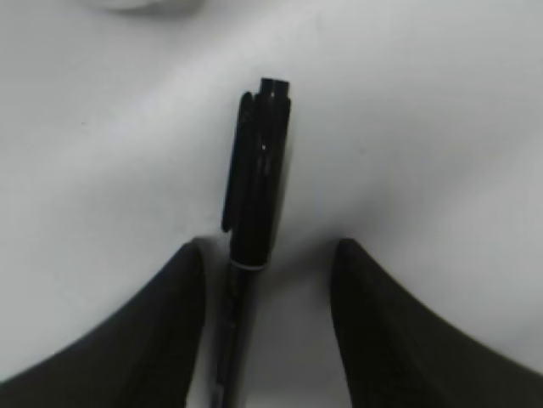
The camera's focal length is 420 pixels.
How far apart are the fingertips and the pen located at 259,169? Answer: ~3.7 cm
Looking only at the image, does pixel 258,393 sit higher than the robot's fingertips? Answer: no
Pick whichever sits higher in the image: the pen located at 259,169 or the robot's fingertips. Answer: the pen located at 259,169
